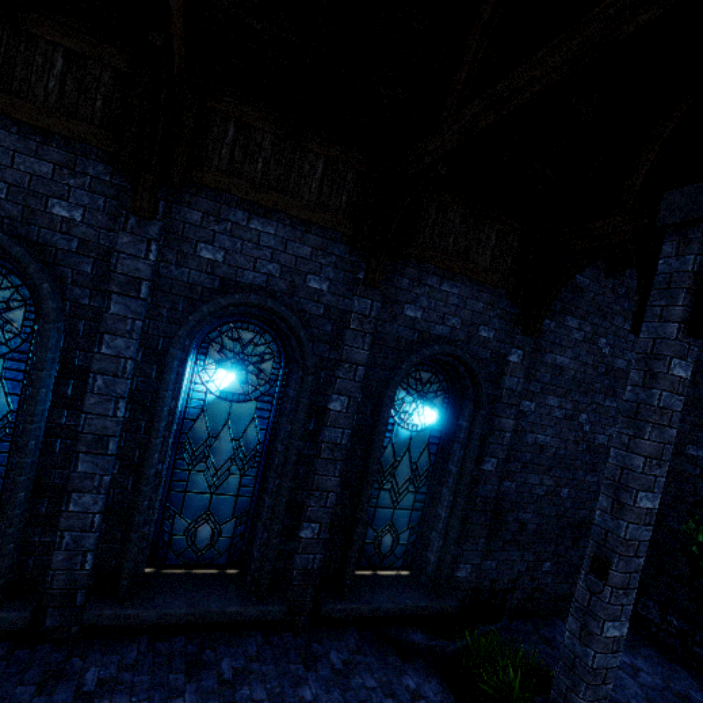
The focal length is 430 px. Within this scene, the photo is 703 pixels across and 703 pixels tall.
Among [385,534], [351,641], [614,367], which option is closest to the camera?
[351,641]

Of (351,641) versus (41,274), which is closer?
(41,274)

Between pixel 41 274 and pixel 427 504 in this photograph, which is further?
pixel 427 504

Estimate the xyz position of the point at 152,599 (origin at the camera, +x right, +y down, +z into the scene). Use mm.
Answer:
(-2548, 3202, 5533)

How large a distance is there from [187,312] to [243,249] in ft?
3.53

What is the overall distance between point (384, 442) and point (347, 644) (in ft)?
10.1

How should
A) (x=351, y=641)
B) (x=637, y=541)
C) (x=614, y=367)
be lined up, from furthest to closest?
(x=614, y=367), (x=351, y=641), (x=637, y=541)

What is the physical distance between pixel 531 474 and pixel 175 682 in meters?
6.33

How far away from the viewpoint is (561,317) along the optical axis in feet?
25.4

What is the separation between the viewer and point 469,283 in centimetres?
704

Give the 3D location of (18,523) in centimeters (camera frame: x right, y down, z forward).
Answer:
(-376, 196, 500)

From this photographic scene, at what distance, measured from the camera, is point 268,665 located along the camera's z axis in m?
5.58

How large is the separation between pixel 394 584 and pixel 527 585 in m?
2.90

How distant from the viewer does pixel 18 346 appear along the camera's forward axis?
5.41 meters

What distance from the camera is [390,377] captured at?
6520 millimetres

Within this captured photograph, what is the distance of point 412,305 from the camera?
22.0 ft

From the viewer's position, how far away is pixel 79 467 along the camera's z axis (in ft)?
17.4

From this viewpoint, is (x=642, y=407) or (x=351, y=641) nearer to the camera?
(x=642, y=407)

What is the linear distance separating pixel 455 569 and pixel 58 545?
595 cm

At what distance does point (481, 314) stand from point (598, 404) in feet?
10.9

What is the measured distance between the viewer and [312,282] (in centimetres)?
617

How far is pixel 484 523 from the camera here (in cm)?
742

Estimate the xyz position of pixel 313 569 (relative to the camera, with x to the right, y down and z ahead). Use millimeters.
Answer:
(-558, 3299, 6385)
